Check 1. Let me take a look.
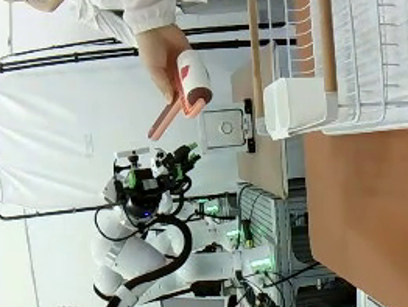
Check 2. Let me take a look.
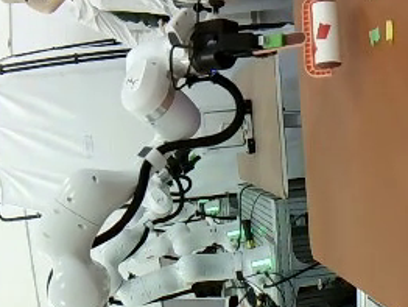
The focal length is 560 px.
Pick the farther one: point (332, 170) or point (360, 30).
point (332, 170)

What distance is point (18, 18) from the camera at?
363 centimeters

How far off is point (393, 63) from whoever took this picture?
75 centimeters

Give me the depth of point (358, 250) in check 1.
94 centimeters

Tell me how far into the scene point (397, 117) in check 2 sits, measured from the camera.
75 centimeters

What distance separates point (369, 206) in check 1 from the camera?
89 centimeters

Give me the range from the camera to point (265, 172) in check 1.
261 centimeters

